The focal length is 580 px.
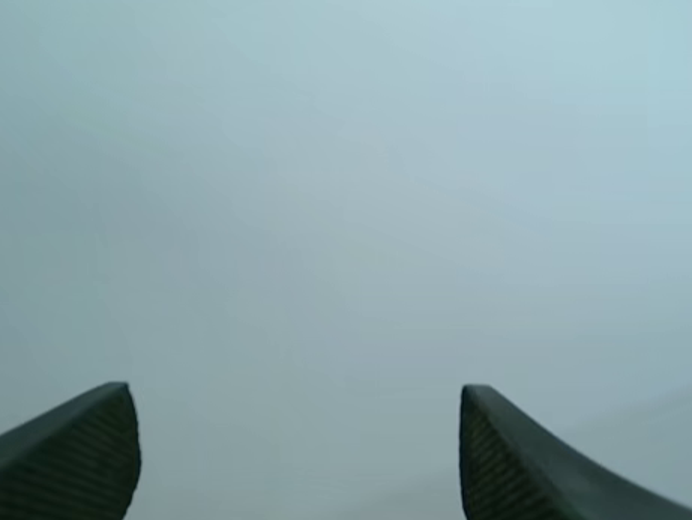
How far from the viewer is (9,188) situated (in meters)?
0.329

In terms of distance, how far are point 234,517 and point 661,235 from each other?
1.032ft

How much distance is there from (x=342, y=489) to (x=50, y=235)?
235 millimetres

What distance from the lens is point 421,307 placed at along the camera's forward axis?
332 millimetres

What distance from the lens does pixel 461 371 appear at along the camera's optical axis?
1.151 ft

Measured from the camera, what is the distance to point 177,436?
0.353 m

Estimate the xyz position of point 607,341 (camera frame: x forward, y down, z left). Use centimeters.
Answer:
(35.2, 5.0, -16.0)

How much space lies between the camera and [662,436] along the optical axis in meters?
0.384

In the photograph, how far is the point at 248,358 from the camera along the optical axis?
13.32 inches

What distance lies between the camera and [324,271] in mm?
321

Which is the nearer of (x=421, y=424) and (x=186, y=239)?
(x=186, y=239)

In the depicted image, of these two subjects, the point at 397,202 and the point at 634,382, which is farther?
the point at 634,382

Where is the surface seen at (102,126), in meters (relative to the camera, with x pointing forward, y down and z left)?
(0.318, -0.072, 0.132)

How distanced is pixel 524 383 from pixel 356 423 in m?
0.107

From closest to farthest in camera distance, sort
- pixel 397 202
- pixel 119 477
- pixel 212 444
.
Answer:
pixel 119 477 → pixel 397 202 → pixel 212 444

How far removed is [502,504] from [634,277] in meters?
0.287

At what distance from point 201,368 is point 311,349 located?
64mm

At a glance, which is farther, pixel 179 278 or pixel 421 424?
pixel 421 424

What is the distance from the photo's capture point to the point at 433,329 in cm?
33.8

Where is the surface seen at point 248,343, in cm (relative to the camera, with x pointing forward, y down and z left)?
(33.5, 4.7, 5.5)

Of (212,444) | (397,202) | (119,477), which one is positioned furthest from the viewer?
(212,444)

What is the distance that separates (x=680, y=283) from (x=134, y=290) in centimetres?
31.9

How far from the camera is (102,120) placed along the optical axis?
0.317 m
